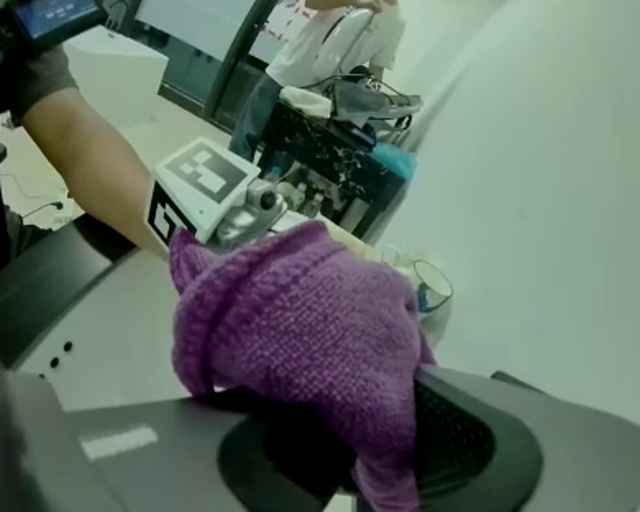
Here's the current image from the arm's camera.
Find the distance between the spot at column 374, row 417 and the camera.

2.8 in.

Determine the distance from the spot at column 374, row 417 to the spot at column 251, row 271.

2.4 in.

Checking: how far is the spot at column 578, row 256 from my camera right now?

6.4 in.

